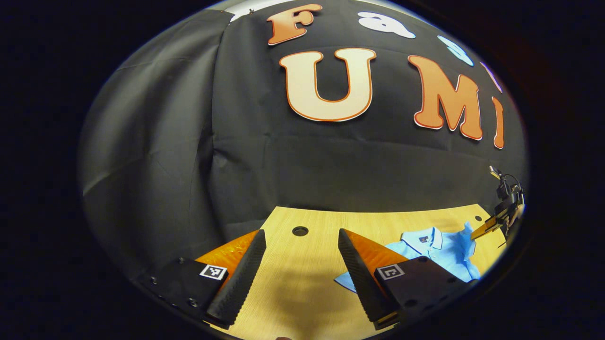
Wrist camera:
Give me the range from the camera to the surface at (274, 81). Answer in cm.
Depth: 47.6 centimeters.
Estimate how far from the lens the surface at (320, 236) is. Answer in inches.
Around 18.6 inches.
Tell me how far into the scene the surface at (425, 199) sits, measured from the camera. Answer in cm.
Around 47.7 centimeters.
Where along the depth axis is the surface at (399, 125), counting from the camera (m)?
Somewhere near 0.389 meters.
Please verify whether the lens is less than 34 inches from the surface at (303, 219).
Yes
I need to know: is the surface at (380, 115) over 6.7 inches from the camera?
Yes
